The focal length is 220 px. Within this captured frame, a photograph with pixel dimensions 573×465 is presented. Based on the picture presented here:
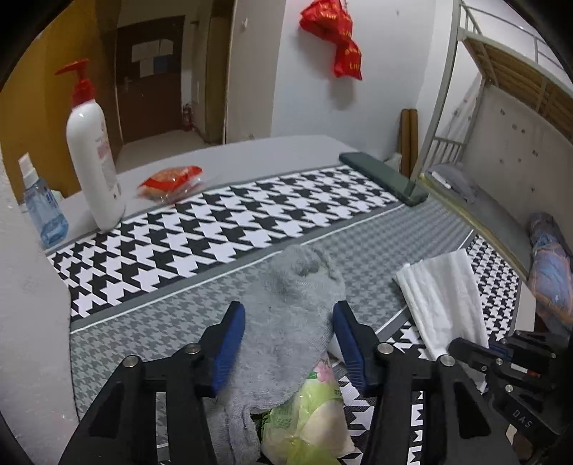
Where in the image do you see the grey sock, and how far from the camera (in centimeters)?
(287,322), 11.7 centimeters

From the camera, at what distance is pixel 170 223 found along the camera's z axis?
0.209m

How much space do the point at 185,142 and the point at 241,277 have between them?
3.006 metres

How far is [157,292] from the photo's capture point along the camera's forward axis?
6.01 inches

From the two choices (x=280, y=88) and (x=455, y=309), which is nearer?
(x=455, y=309)

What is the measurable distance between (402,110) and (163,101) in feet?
10.735

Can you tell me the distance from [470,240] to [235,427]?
36.8 cm

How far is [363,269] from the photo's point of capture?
19.3cm

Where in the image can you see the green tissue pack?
[312,422]

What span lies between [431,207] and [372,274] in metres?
0.213

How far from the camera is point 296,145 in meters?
0.407

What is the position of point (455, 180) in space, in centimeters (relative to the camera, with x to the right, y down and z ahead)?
(109.7, -44.7, 108.9)

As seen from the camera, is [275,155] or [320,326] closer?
[320,326]

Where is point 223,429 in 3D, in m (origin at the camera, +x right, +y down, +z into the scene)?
(-0.029, 0.081, 0.071)

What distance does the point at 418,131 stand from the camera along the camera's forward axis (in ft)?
5.713

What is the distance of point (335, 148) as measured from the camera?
0.422 meters

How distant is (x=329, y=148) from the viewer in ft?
1.373

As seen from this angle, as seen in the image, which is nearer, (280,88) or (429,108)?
(280,88)

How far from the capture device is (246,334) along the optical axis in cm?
11.3
